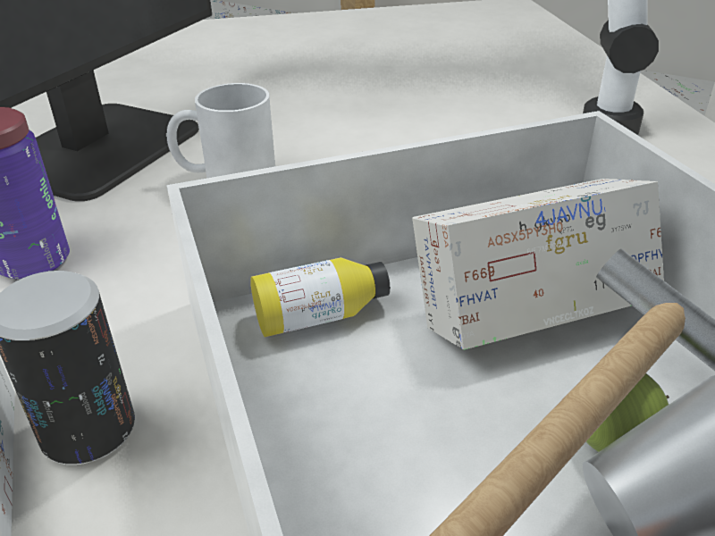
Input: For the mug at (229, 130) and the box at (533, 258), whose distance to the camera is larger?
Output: the mug
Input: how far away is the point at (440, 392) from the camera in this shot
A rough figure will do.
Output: I'd estimate 52 centimeters.
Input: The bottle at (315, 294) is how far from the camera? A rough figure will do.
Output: Somewhere near 55 centimeters.
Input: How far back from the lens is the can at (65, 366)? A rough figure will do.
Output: Approximately 42 centimeters.
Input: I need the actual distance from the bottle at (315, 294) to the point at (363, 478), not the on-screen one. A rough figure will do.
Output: Approximately 16 centimeters.
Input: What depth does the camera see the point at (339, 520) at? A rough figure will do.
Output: 44 centimeters.
